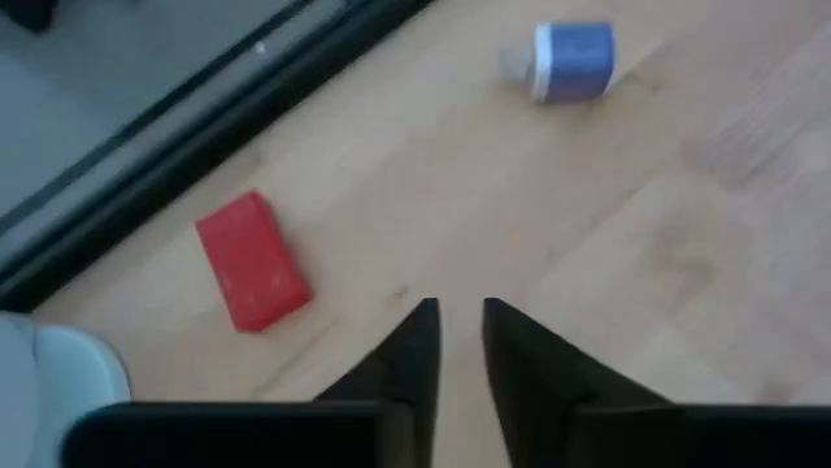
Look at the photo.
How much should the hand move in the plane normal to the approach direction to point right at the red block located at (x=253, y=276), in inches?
3.3 in left, 1.0 in down

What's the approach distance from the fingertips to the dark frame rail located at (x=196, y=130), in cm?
roughly 13.1 cm

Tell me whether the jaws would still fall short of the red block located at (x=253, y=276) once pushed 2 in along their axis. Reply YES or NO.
YES

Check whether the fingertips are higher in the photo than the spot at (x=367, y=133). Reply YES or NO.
NO

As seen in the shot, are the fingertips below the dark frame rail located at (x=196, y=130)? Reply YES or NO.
YES

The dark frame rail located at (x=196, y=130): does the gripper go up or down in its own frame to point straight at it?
up

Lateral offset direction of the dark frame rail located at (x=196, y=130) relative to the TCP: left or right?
left

